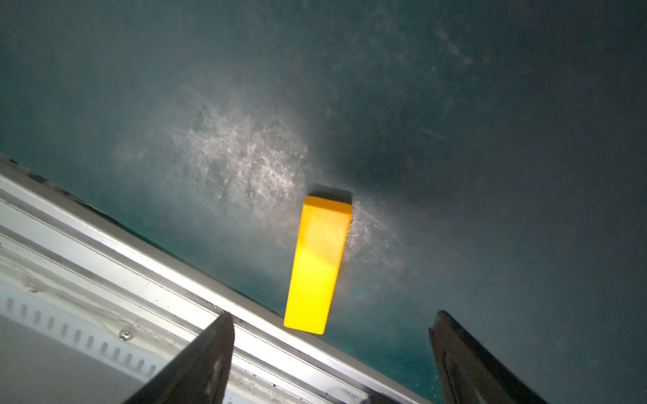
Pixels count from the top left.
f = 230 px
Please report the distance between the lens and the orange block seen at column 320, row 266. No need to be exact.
~15 cm
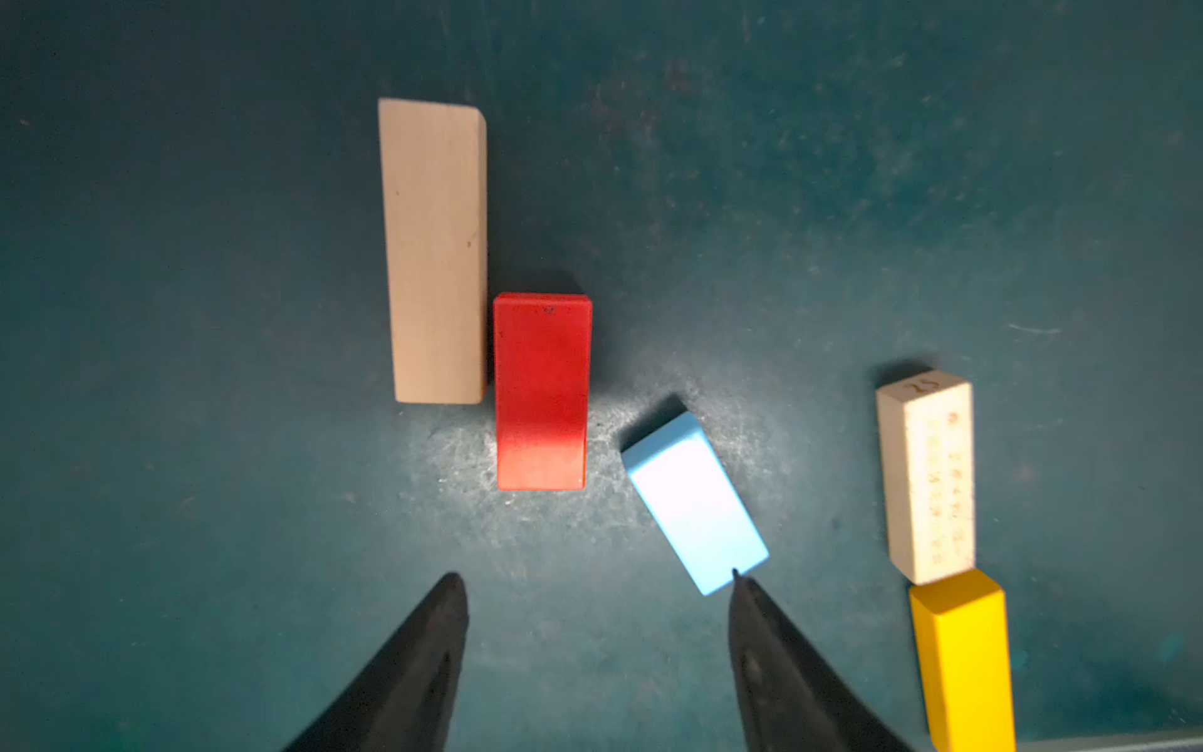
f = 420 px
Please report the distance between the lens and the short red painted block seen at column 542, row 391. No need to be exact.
~12 cm
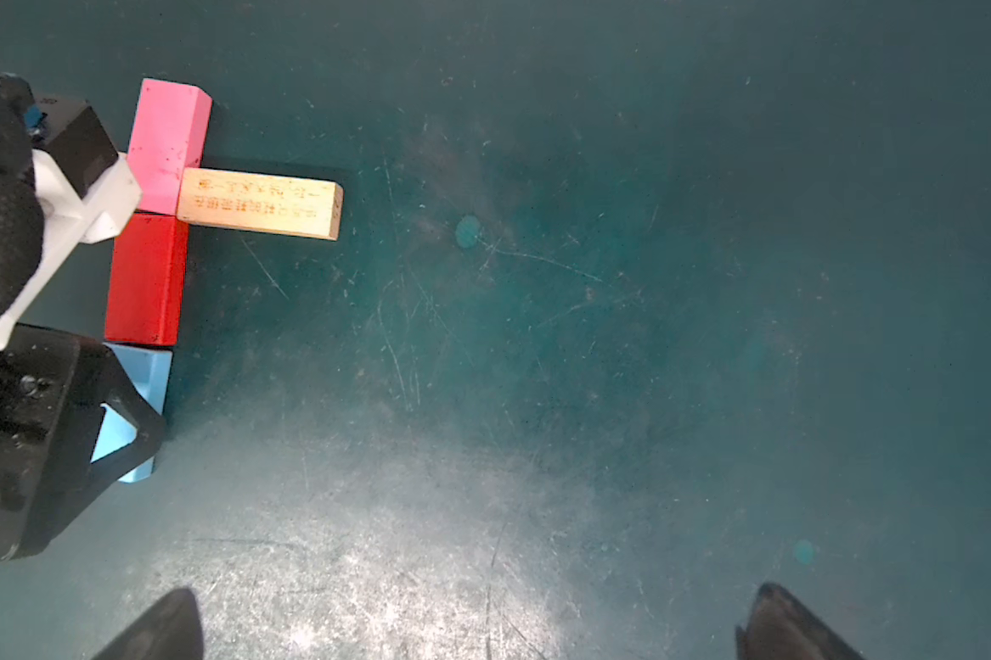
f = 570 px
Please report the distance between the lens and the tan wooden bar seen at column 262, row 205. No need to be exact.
~28 cm
